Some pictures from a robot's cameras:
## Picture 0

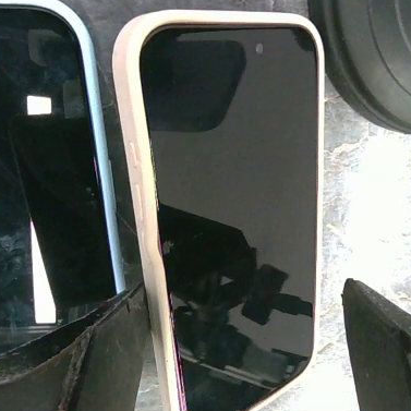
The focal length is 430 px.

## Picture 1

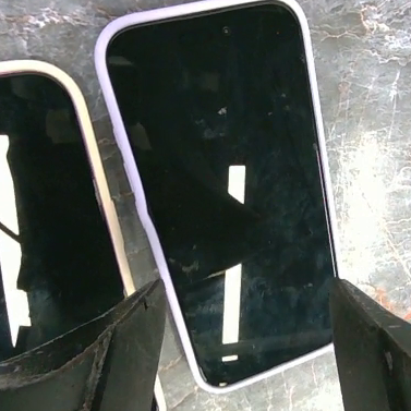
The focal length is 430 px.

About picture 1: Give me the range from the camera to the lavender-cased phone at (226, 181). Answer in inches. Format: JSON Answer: {"answer_in": 6.2}
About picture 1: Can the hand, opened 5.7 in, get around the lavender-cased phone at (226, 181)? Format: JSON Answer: {"answer": true}
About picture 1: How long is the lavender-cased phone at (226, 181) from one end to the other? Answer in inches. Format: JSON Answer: {"answer_in": 5.9}
